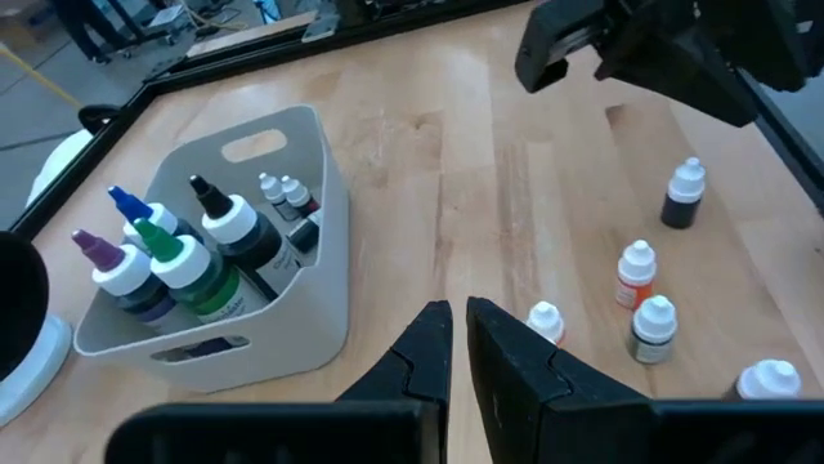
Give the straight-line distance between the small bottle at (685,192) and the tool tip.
about 204 mm
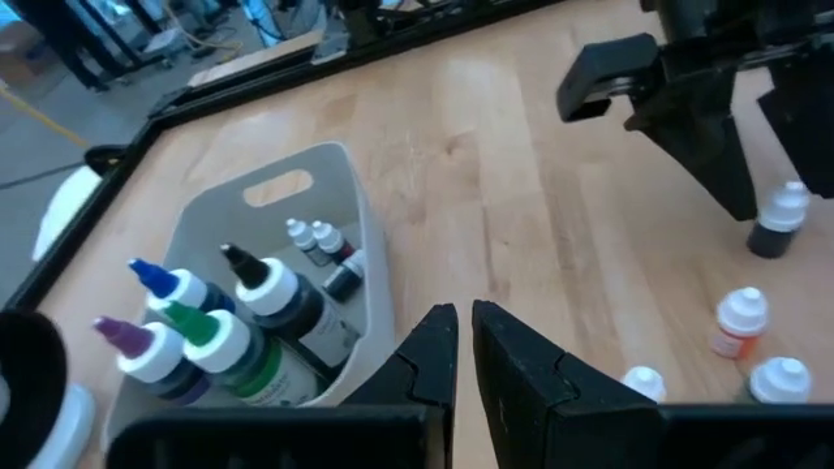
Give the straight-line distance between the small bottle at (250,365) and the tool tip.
about 142 mm
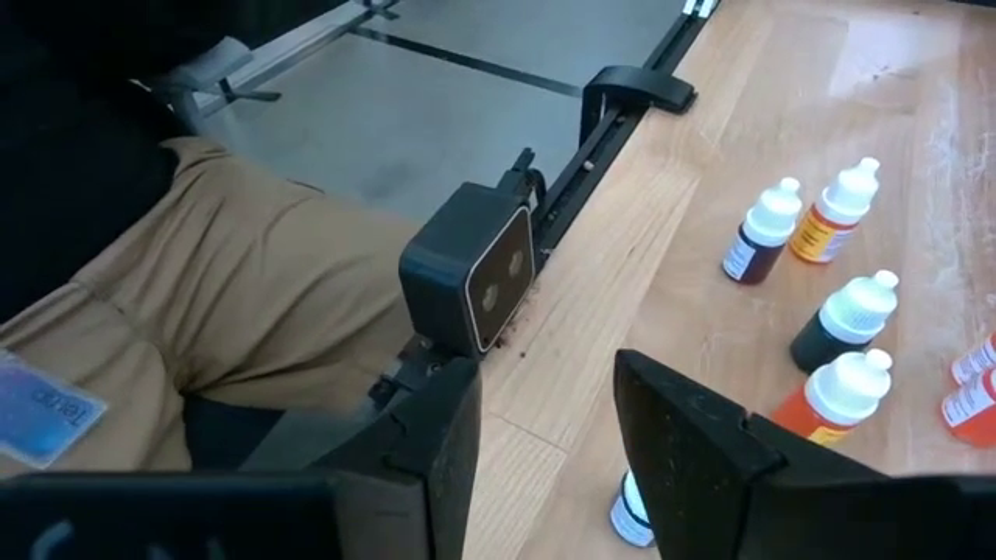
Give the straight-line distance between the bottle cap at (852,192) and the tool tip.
about 158 mm
